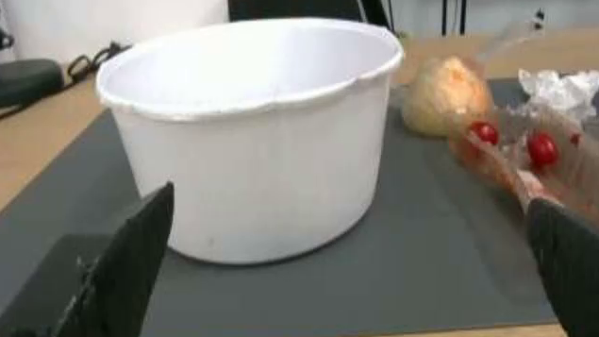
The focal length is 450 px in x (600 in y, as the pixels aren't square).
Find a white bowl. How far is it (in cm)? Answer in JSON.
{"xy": [257, 115], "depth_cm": 24.4}
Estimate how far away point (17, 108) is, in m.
0.61
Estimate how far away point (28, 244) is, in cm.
33.5
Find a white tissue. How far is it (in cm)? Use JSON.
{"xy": [569, 94], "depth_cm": 43.5}
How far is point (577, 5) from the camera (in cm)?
273.6
